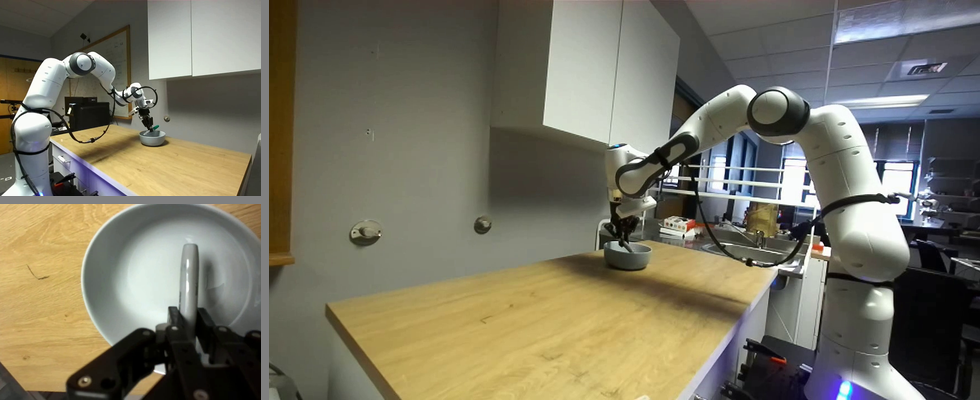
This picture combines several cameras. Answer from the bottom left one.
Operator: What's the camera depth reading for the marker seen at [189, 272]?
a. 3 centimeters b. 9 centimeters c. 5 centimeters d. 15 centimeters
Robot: d
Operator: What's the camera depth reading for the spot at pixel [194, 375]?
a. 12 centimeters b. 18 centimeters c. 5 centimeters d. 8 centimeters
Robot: d
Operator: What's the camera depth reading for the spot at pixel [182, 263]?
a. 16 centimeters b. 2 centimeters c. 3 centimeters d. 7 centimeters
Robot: a
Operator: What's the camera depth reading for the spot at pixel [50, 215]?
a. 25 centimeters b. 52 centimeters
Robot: a
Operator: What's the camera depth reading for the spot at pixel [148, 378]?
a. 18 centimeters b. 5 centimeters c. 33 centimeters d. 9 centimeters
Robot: c
